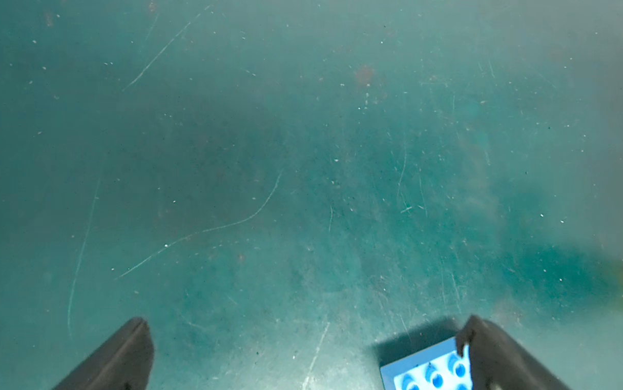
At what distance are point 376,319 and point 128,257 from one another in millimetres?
151

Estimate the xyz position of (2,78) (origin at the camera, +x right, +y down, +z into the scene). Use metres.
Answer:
(-0.182, -0.065, 0.194)

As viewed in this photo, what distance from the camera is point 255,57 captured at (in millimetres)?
235

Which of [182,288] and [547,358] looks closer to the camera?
[182,288]

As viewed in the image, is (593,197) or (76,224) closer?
(76,224)

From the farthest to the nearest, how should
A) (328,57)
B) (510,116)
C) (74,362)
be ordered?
(510,116), (328,57), (74,362)

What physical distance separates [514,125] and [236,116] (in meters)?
0.22

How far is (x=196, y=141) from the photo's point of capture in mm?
217

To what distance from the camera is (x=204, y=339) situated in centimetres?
20.2

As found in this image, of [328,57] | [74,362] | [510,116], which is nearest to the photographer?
[74,362]

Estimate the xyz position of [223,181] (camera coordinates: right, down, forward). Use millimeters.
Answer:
(-56, -9, 217)

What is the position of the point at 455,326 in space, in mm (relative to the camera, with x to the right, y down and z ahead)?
(94, 79, 240)

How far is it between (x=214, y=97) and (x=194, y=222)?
0.08 meters

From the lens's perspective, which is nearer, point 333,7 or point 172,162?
point 172,162

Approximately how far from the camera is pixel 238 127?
0.736 feet

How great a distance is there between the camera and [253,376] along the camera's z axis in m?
0.21

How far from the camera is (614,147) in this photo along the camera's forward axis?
0.995ft

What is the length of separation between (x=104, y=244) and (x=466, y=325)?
229mm

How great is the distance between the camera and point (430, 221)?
0.812 ft

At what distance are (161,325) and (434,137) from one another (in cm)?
21.4

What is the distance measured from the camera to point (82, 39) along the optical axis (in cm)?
20.8

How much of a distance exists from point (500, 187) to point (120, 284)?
265mm

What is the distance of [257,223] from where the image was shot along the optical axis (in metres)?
0.22
